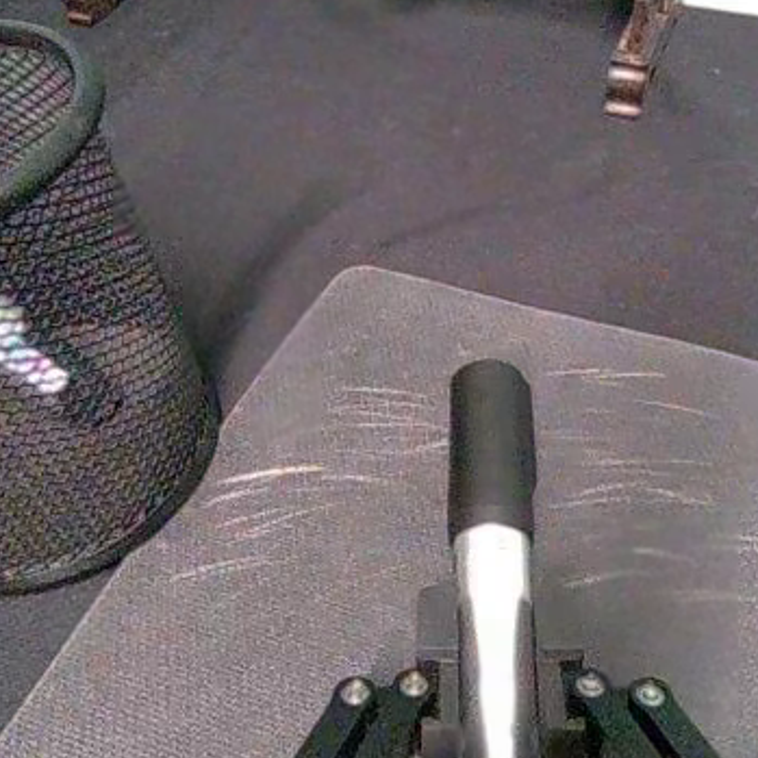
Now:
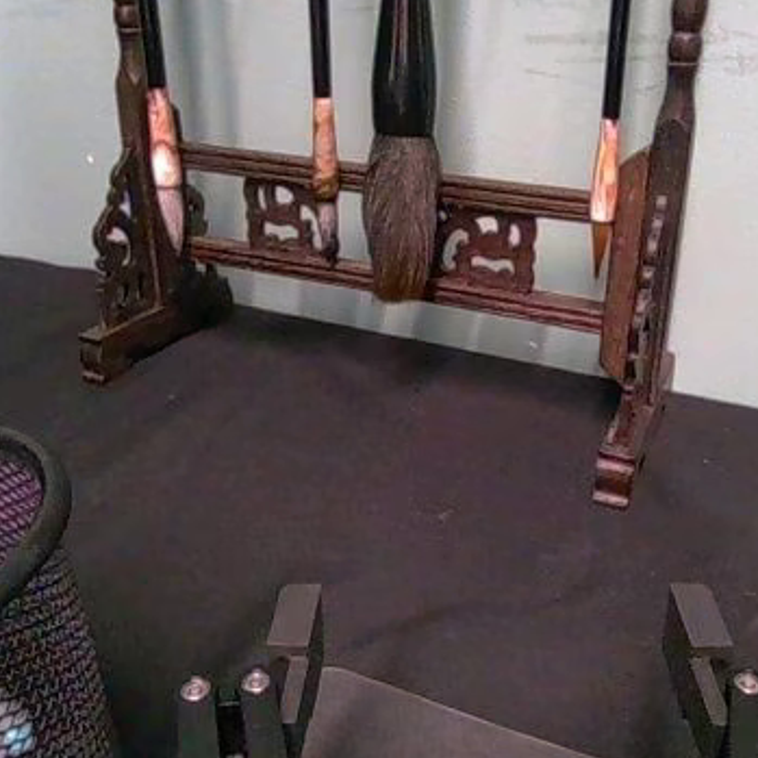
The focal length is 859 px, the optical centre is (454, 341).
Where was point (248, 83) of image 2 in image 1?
out of view
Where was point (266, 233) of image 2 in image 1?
out of view
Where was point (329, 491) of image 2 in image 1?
[340, 115]
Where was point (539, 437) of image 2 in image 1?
[548, 54]
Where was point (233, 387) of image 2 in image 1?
[228, 20]
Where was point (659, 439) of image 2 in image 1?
[670, 52]
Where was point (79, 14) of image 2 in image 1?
out of view
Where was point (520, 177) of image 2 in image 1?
out of view
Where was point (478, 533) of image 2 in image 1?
[492, 145]
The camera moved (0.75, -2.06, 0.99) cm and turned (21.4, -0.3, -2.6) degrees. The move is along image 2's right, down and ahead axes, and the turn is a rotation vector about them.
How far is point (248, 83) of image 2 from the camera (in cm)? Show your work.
In image 1: out of view, so can't triangulate
Estimated depth ≈ 44.3 cm
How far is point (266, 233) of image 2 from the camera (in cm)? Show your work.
In image 1: out of view, so can't triangulate
Estimated depth ≈ 40.3 cm
